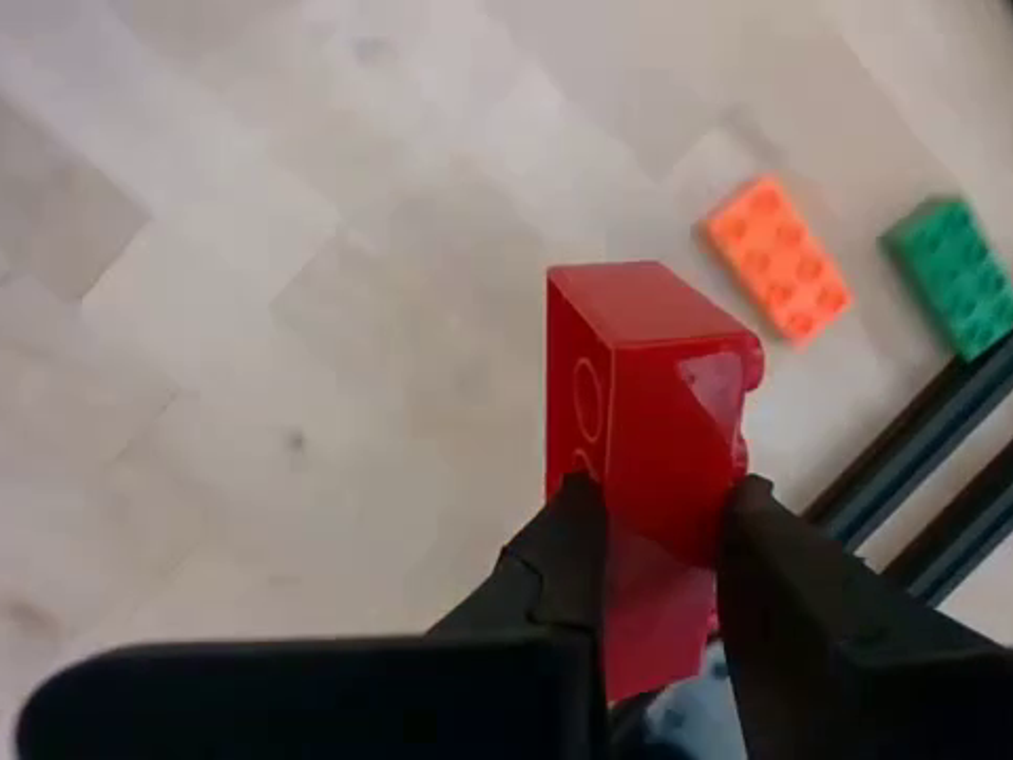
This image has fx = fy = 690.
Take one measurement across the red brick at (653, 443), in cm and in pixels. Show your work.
Real size ≈ 6.9 cm
Edge pixels: (650, 689), (656, 263)
Size in the image = √((656 − 650)² + (689 − 263)²) = 426 px
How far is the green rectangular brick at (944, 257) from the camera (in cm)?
29.4
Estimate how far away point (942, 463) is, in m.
0.313
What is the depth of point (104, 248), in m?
0.250
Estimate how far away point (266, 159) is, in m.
0.252
